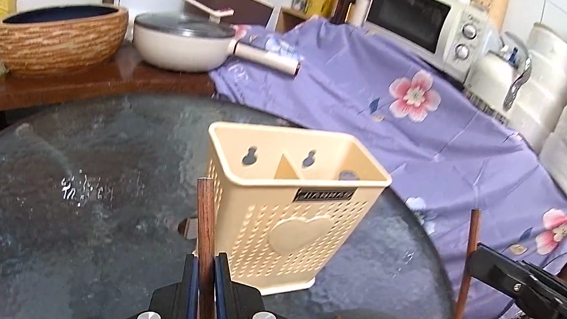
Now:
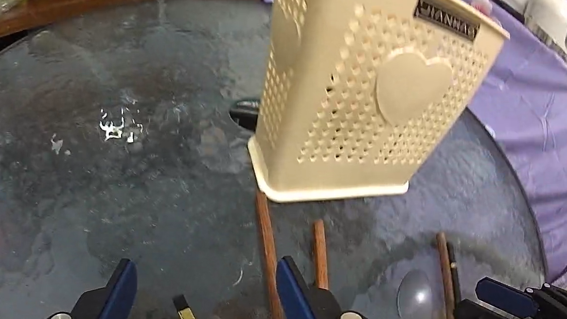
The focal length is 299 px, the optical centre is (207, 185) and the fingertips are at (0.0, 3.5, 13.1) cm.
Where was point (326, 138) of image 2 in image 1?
[238, 266]
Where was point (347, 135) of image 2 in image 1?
[254, 262]
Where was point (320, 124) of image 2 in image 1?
[233, 260]
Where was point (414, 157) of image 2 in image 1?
[312, 267]
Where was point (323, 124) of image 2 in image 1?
[235, 260]
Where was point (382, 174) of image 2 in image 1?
[288, 278]
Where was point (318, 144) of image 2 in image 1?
[234, 269]
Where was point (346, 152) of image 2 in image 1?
[255, 271]
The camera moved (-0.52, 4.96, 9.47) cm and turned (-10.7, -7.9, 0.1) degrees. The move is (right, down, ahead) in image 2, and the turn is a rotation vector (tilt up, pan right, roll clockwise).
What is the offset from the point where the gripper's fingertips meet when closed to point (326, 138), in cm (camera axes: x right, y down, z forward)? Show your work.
Match in image 1: (238, 266)
Lens distortion: too large to triangulate
Estimated depth ≈ 15.8 cm
Right of the camera ≈ 6.7 cm
Down from the camera ≈ -2.6 cm
From the fingertips = (right, down, depth) − fingertips = (6.7, -2.6, 15.8) − (0.0, 3.5, 13.1) = (6.7, -6.1, 2.7) cm
If I closed now, would that point be between the fingertips? no
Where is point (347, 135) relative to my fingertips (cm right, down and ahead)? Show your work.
Match in image 1: (254, 262)
Lens distortion: too large to triangulate
Estimated depth ≈ 15.7 cm
Right of the camera ≈ 8.0 cm
Down from the camera ≈ -2.9 cm
From the fingertips = (right, down, depth) − fingertips = (8.0, -2.9, 15.7) − (0.0, 3.5, 13.1) = (8.0, -6.4, 2.6) cm
If I closed now, would that point be between the fingertips? no
